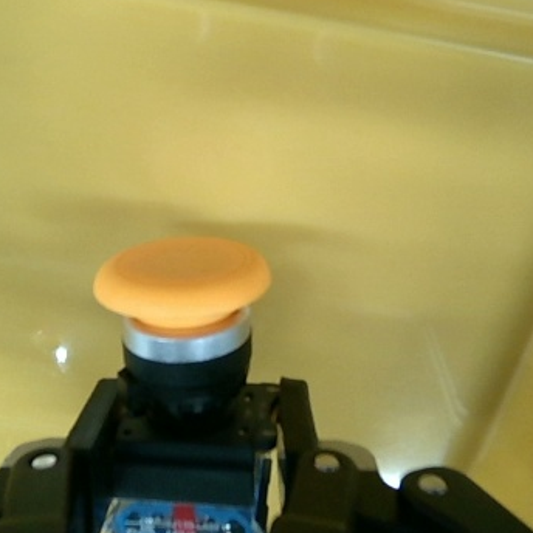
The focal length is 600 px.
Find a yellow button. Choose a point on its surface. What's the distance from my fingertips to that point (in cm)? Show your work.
Where the fingertips would meet: at (204, 414), depth ≈ 16.4 cm
Yellow button: at (175, 282), depth ≈ 12.6 cm
Ahead = object depth - fingertip depth = 12.6 - 16.4 = -3.8 cm
Right of the fingertips ≈ -0.4 cm
Down from the fingertips ≈ -4.2 cm
Distance = sqrt(ahead^2 + right^2 + down^2) = sqrt((-3.8)^2 + (-0.4)^2 + (-4.2)^2) = 5.7 cm
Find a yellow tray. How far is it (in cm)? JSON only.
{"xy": [31, 62], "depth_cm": 15.0}
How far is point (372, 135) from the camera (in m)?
0.154
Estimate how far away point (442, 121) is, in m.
0.151
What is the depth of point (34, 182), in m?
0.165
